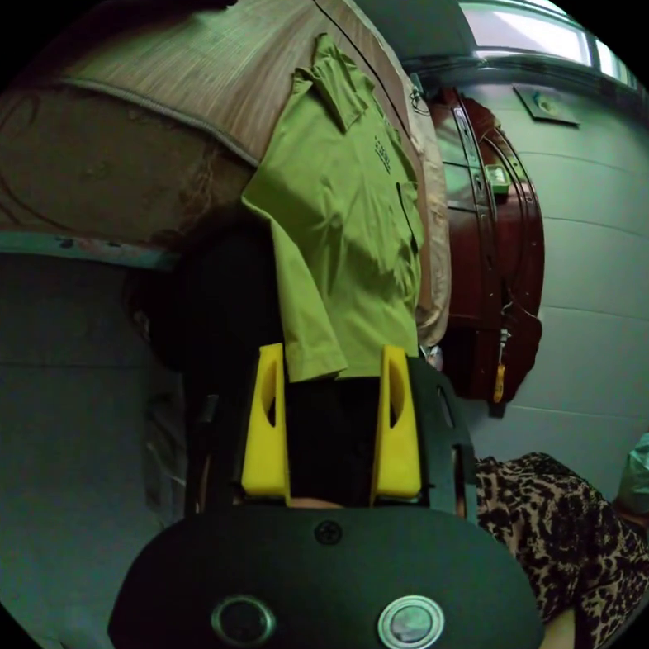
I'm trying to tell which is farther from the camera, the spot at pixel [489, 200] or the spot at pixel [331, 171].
spot at pixel [489, 200]
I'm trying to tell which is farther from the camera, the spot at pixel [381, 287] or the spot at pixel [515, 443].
spot at pixel [515, 443]
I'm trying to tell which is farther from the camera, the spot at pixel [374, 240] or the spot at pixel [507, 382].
spot at pixel [507, 382]
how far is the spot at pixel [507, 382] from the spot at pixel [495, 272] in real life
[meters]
0.68
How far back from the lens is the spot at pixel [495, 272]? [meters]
1.14
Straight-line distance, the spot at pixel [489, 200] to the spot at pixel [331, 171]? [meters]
1.48
